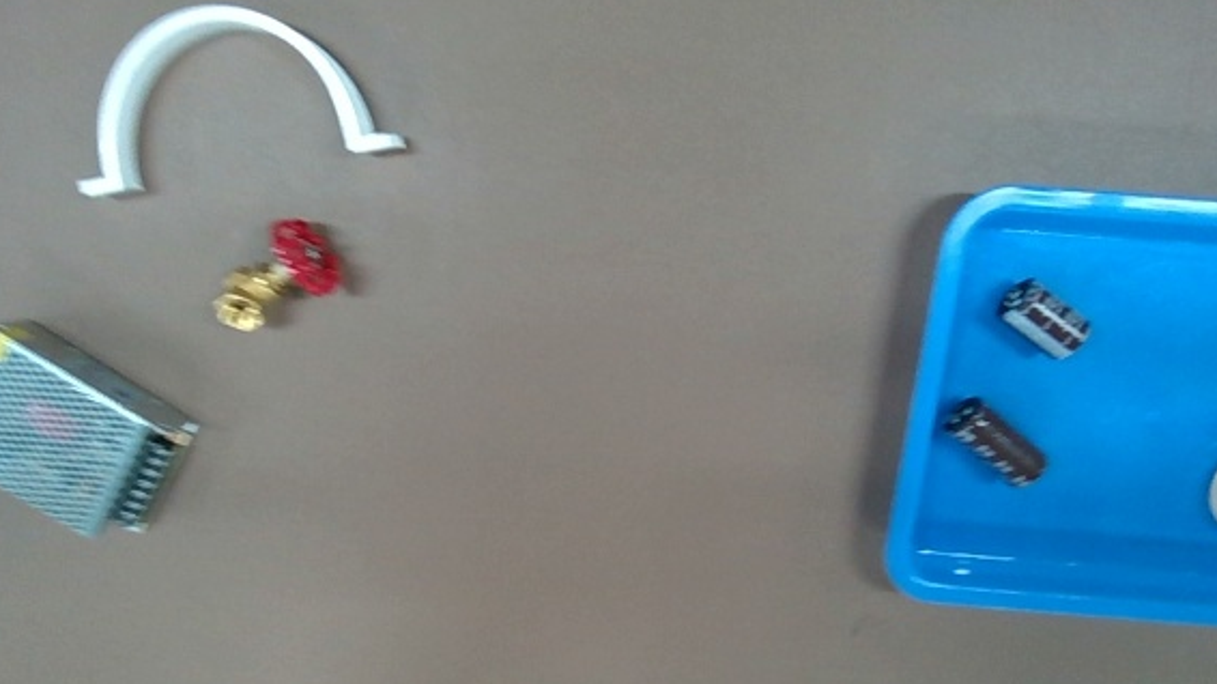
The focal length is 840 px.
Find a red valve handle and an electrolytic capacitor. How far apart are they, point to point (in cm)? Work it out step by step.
Red valve handle: at (304, 250), depth: about 50.0 cm
Electrolytic capacitor: at (972, 422), depth: about 51.6 cm
Offset across the image: about 42.3 cm
Depth offset = 51.6 - 50.0 = 1.6 cm
Total distance = sqrt(offset across the image^2 + depth offset^2) = sqrt(42.3^2 + 1.6^2) = 42.3 cm
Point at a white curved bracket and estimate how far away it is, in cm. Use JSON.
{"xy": [194, 24], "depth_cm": 48.8}
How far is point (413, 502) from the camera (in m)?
0.58
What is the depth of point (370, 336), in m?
0.55
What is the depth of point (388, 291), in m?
0.54
